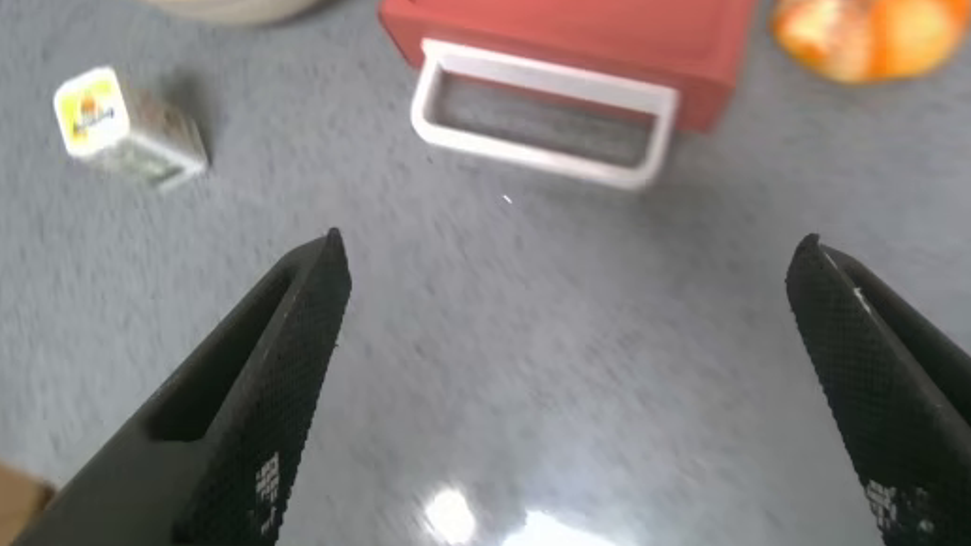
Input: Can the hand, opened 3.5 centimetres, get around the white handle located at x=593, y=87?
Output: No.
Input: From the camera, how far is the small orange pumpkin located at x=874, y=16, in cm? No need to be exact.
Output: Approximately 34 centimetres.
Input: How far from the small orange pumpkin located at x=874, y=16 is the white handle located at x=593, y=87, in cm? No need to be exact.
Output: Approximately 16 centimetres.
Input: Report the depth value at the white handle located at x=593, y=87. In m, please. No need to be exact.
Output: Approximately 0.35 metres.
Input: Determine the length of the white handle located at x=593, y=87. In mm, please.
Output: Approximately 151 millimetres.
